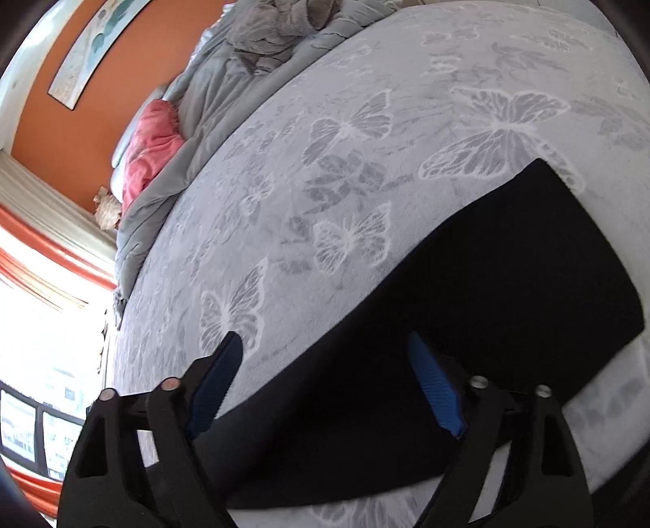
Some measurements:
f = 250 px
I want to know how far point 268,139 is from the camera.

About 0.428 m

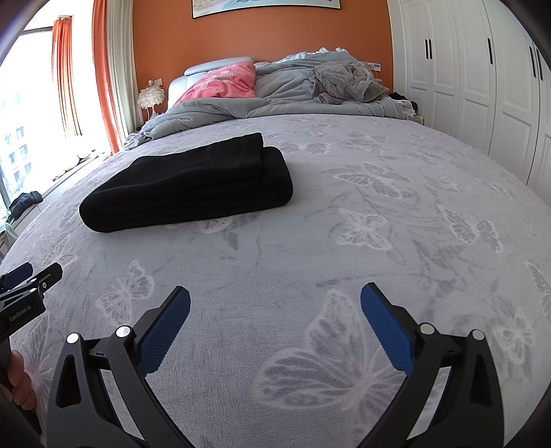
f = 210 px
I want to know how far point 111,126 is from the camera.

About 1.312 m

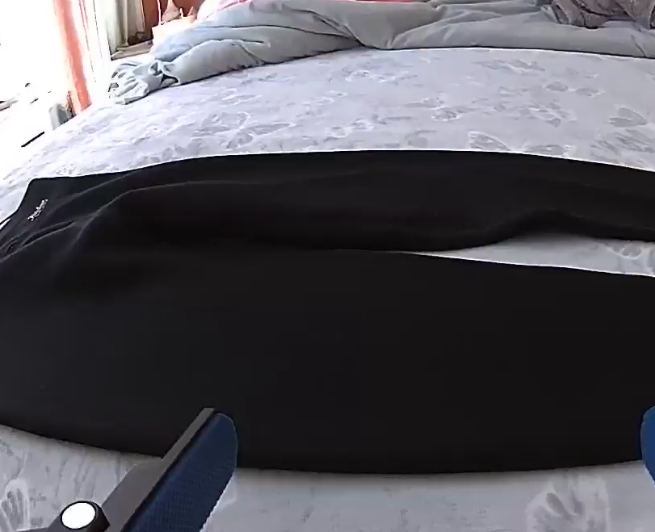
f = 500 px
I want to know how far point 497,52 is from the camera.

About 0.989 m

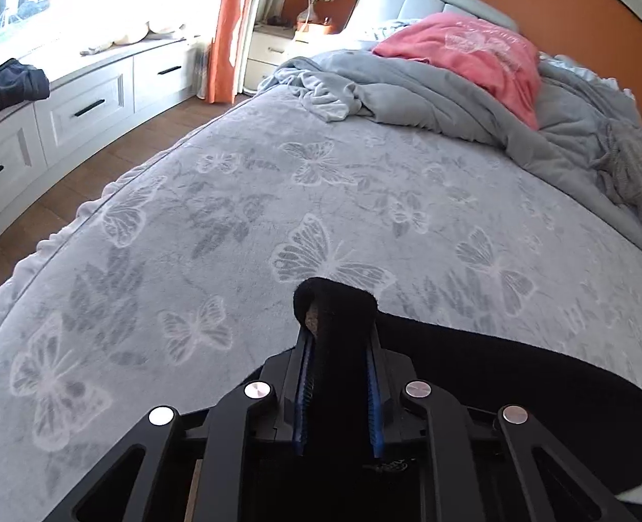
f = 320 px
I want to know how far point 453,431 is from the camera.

About 0.060 m

